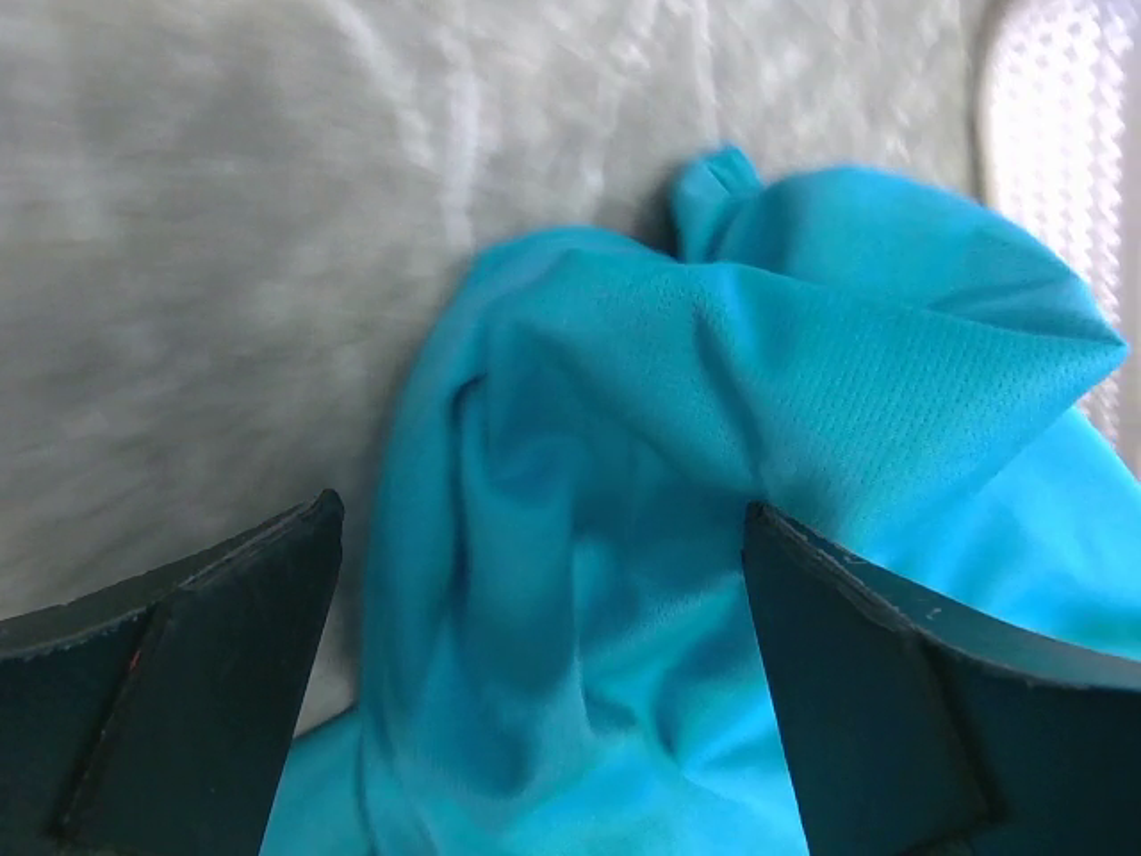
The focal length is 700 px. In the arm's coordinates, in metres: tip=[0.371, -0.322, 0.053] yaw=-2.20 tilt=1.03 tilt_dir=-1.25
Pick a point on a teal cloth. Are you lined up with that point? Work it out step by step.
Teal cloth: pixel (861, 355)
Going straight down, the gripper lands at: (540, 515)
Gap right in the picture ≈ 0.030 m
Gap up in the picture ≈ 0.035 m
Picture right, in the arm's axes = (cos(yaw), sin(yaw)) = (cos(-2.20), sin(-2.20)) = (-0.589, -0.808)
Picture up, in the arm's axes = (-sin(yaw), cos(yaw)) = (0.808, -0.589)
Move = gap right × picture right + gap up × picture up = 0.030 × (-0.589, -0.808) + 0.035 × (0.808, -0.589) = (0.011, -0.045) m
Goal = tip + move = (0.371, -0.322) + (0.011, -0.045) = (0.382, -0.367) m
Length of the move = √(0.011² + (-0.045)²) = 0.046 m
Lined up (within 0.02 m)? 0.046 ≥ 0.02, so no
